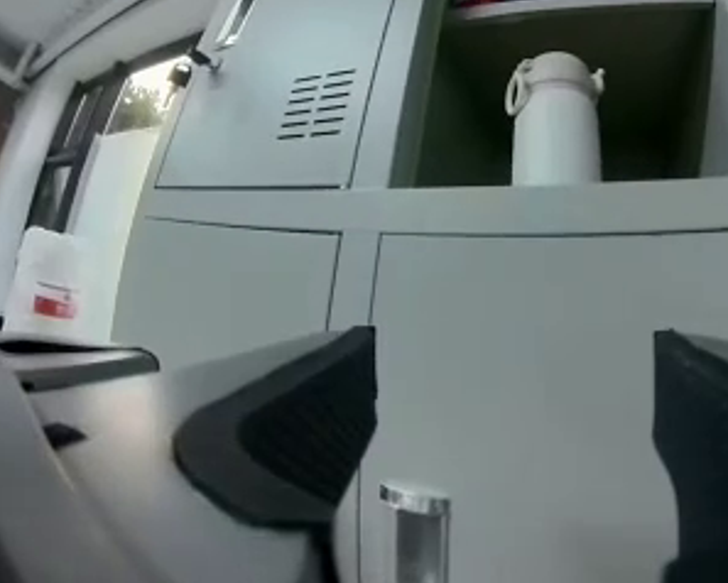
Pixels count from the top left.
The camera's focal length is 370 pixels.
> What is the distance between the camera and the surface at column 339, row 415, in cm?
8.9 cm
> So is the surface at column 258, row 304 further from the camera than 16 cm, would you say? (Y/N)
Y
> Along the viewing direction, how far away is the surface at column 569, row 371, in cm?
17.7 cm
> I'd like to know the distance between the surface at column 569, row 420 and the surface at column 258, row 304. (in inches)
8.5 in
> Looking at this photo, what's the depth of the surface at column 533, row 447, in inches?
7.3 in
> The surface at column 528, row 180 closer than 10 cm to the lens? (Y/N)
N
